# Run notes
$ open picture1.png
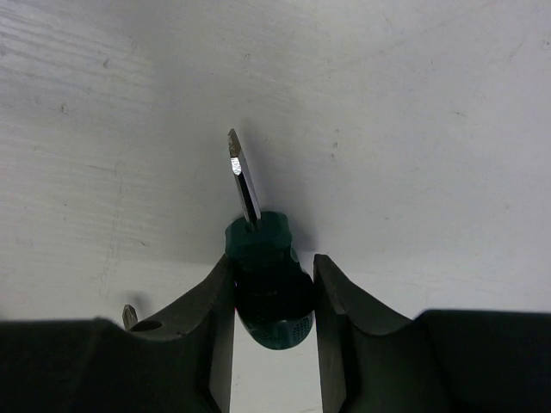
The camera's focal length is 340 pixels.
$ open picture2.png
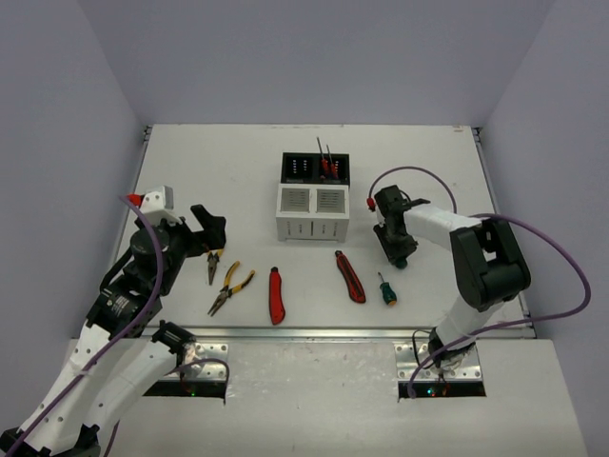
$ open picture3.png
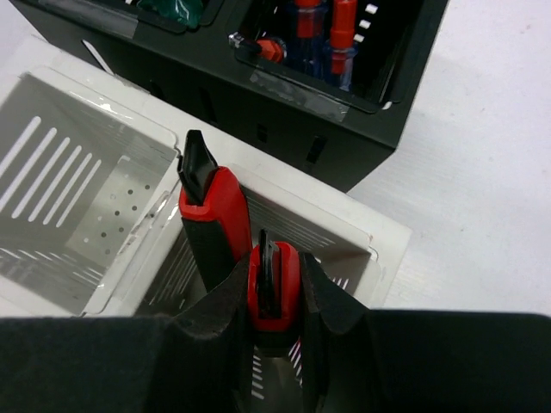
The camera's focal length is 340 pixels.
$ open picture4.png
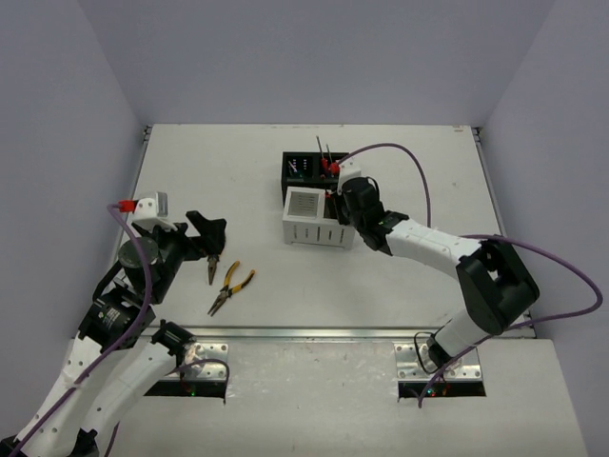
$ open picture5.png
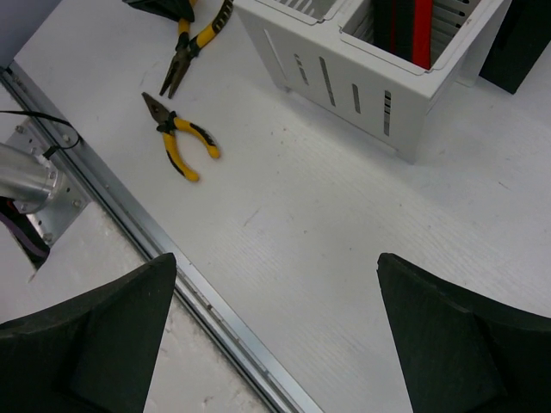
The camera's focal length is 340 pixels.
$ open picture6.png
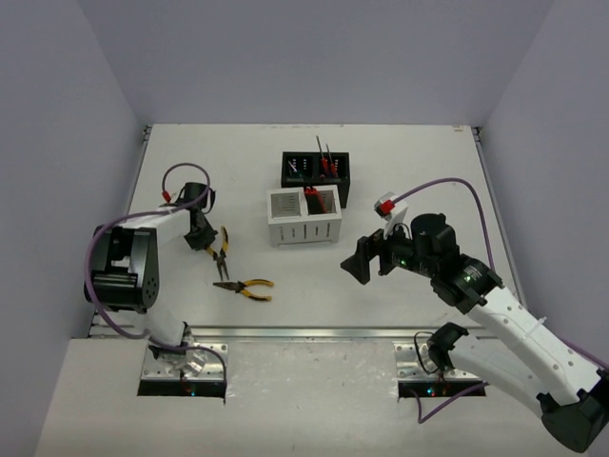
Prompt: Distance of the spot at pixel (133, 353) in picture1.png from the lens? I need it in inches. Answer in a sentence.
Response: Seen from the camera, the spot at pixel (133, 353) in picture1.png lies at a depth of 1.8 in.

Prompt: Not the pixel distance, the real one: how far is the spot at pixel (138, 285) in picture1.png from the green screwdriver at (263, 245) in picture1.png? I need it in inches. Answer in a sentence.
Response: A string stretched from the spot at pixel (138, 285) in picture1.png to the green screwdriver at (263, 245) in picture1.png would measure 2.6 in.

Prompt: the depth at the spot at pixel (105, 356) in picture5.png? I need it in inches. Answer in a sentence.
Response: The spot at pixel (105, 356) in picture5.png is at a depth of 3.5 in.

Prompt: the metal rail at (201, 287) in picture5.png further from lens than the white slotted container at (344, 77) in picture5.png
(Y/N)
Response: Y

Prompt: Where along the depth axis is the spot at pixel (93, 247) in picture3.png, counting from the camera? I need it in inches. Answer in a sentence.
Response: Measured from the camera, the spot at pixel (93, 247) in picture3.png is 9.2 in away.

